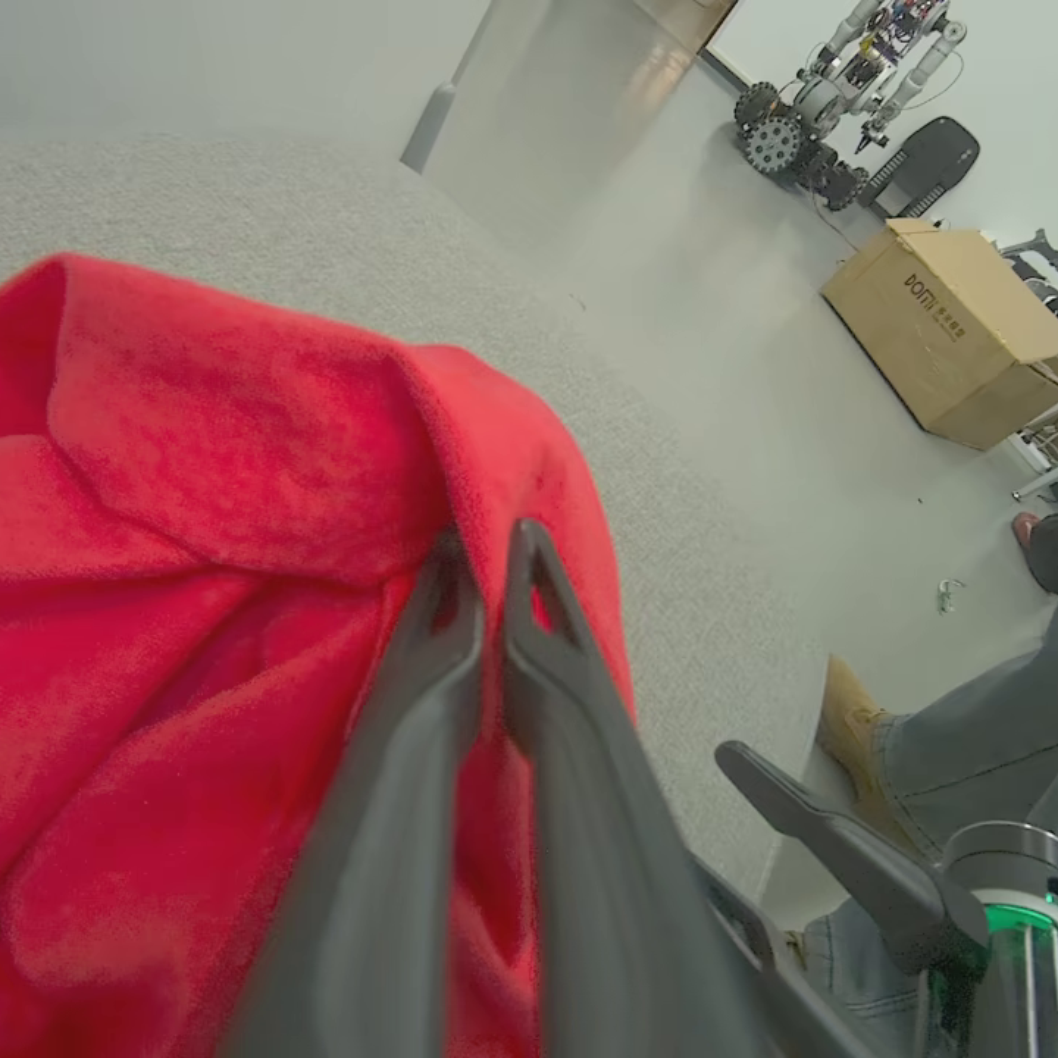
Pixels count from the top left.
Could you estimate how far the cardboard box is from the camera? (in meters)
=> 2.04
Looking at the picture, what's the actual width of the cardboard box? (in meters)
=> 0.51
how long is the cardboard box actually, not in the image
(in meters)
=> 0.72
